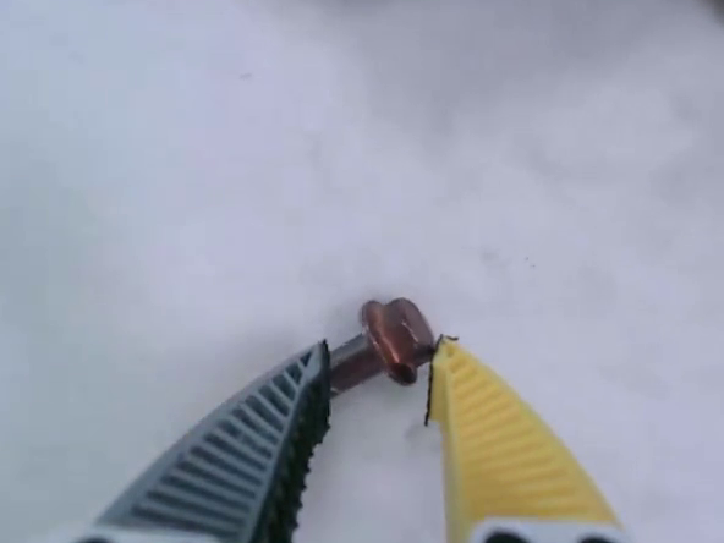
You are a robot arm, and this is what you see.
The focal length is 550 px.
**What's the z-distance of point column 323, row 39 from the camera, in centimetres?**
I'd say 12 centimetres.

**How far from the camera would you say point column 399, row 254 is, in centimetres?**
14 centimetres or so.

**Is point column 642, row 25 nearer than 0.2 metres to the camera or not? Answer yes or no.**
yes

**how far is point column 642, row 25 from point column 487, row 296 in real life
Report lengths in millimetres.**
The distance is about 67 millimetres.

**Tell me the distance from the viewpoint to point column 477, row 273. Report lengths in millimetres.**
Around 135 millimetres.

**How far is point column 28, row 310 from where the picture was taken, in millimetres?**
Estimated at 165 millimetres.

